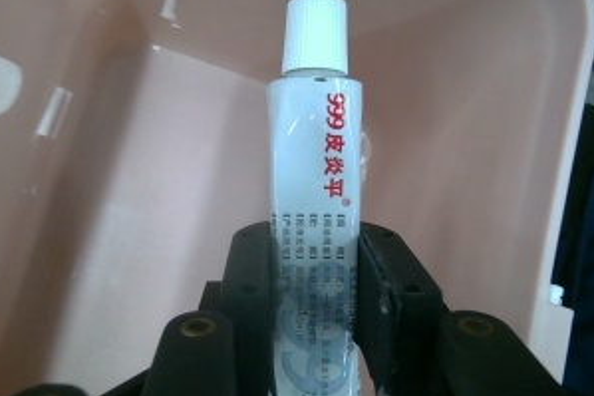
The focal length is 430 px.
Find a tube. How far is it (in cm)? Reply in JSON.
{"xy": [314, 192], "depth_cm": 9.6}
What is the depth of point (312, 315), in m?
0.10
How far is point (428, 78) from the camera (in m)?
0.17
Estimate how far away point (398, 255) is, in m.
0.09
